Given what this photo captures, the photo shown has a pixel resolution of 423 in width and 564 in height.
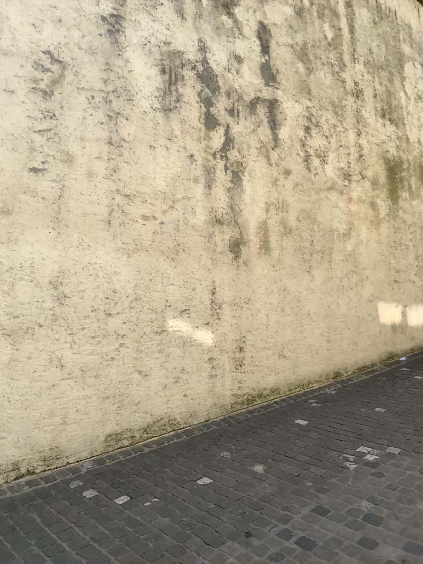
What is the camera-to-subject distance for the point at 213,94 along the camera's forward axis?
480 centimetres

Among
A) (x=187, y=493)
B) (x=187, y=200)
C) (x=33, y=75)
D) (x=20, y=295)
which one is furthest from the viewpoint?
(x=187, y=200)

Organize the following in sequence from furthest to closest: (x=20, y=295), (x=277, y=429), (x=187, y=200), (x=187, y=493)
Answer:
(x=187, y=200) > (x=277, y=429) > (x=20, y=295) > (x=187, y=493)

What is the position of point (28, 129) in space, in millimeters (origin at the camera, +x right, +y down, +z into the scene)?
(-1385, -1134, 3549)

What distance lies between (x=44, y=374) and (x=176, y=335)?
4.00 ft

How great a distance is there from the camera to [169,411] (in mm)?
4109

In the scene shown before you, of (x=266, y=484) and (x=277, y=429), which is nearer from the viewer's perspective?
(x=266, y=484)

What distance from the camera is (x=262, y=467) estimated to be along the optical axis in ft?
11.0

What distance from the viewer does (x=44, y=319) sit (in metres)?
3.48

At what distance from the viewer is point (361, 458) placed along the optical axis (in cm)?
345

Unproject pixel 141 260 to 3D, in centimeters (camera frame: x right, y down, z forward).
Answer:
(-62, -18, 407)

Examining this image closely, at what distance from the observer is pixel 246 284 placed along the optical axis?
483cm

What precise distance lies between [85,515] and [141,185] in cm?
260

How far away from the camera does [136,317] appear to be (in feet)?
13.1

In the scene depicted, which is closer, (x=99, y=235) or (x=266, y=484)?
(x=266, y=484)

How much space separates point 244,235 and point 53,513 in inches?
120

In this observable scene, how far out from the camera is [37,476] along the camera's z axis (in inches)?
131

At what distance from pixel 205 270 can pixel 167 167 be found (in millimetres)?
1023

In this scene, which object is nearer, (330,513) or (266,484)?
(330,513)

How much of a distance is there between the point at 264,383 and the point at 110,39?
3563 mm

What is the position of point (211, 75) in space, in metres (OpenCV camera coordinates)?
(-0.01, -2.11, 4.83)

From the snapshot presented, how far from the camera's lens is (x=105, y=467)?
3.43 m

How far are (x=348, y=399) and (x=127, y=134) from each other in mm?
3383
